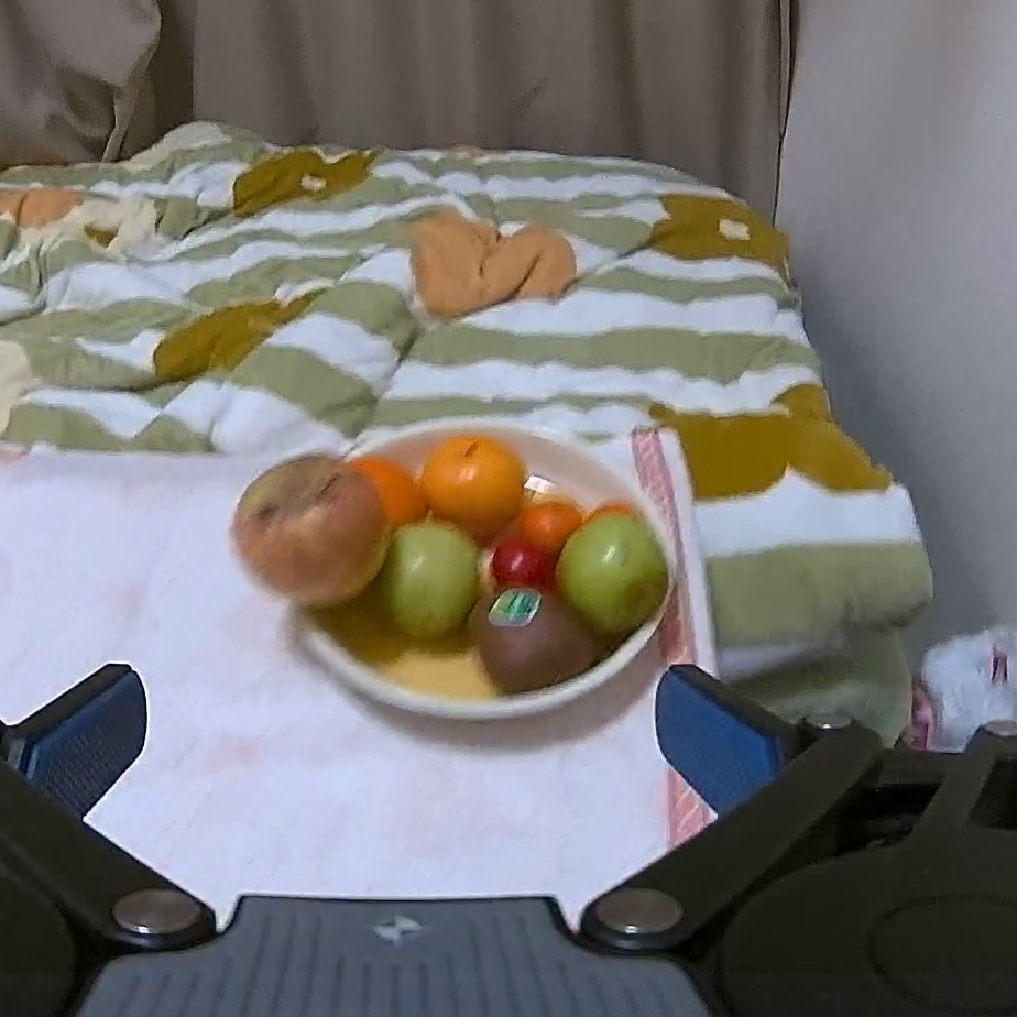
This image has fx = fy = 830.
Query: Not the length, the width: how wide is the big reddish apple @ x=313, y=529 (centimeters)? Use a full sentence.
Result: In reality, the big reddish apple @ x=313, y=529 is 7.0 centimeters wide.
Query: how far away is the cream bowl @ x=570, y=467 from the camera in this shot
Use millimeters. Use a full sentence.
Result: The z-distance from the camera to the cream bowl @ x=570, y=467 is 472 millimeters.
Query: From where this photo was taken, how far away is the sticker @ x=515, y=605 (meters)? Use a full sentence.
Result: The camera sees the sticker @ x=515, y=605 at a depth of 0.372 meters.
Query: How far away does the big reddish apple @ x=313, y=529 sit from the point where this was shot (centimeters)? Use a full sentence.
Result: The distance from the camera to the big reddish apple @ x=313, y=529 is 35.0 centimeters.
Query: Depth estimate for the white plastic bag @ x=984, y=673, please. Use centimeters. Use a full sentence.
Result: In this image, the depth of the white plastic bag @ x=984, y=673 is roughly 63.3 centimeters.
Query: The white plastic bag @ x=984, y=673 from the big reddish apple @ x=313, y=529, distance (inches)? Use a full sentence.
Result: Between the white plastic bag @ x=984, y=673 and the big reddish apple @ x=313, y=529, the distance is 27.2 inches.
